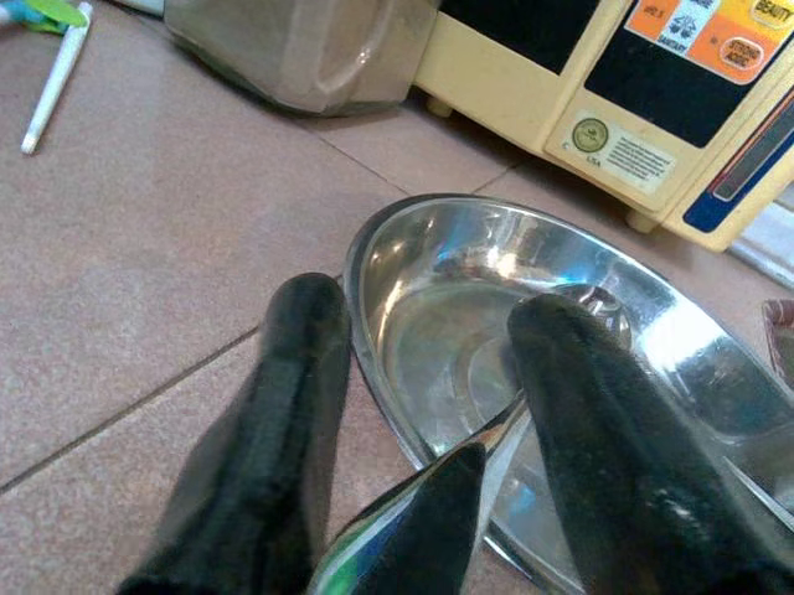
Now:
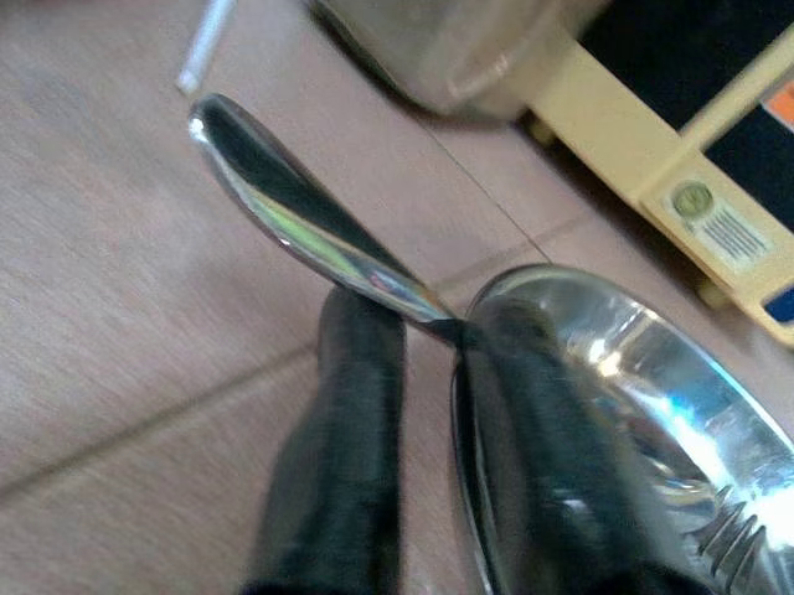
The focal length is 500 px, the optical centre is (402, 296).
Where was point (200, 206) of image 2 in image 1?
[56, 256]
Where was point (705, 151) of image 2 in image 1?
[587, 86]
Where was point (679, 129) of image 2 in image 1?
[558, 71]
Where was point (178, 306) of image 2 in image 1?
[35, 356]
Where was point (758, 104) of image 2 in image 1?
[620, 27]
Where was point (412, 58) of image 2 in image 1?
[274, 66]
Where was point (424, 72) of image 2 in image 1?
[289, 77]
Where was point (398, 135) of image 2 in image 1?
[279, 143]
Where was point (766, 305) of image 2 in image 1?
[686, 218]
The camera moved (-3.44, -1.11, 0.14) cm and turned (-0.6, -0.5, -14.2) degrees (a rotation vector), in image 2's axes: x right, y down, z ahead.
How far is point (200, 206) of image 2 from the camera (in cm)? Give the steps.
Match in image 1: (56, 256)
Lens distortion: small
Without the rotation = (56, 256) rotated by (0.6, 0.5, 14.2) degrees = (83, 168)
Shift in x = 83 − 200 = -117 px
Pixels from centre = 83 − 402 = -319 px
Depth = (focal length × move right − pixels from centre × move ahead) / shift = (500 × (-3.44) − (-319) × 0.14) / (-117) = (-1720 − (-44.66)) / (-117) = -1675.34 / (-117) = 14.3 cm
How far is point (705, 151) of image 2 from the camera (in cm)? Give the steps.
Match in image 1: (587, 86)
Lens distortion: small
Without the rotation = (587, 86) rotated by (0.6, 0.5, 14.2) degrees = (640, 132)
Shift in x = 640 − 705 = -65 px
Pixels from centre = 640 − 402 = 238 px
Depth = (focal length × move right − pixels from centre × move ahead) / shift = (500 × (-3.44) − 238 × 0.14) / (-65) = (-1720 − 33.32) / (-65) = -1753.32 / (-65) = 27.0 cm
